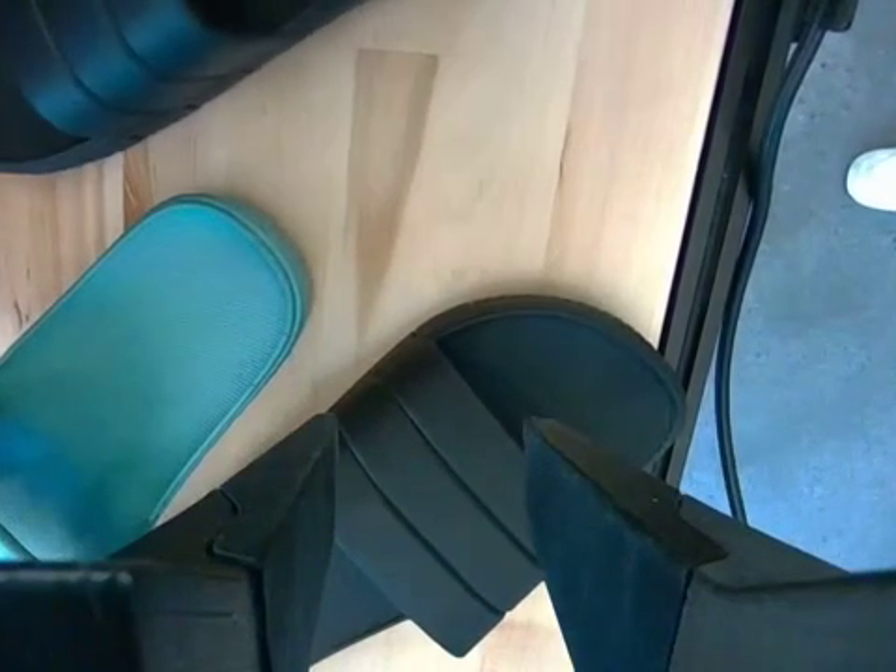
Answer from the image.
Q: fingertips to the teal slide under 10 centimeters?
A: nope
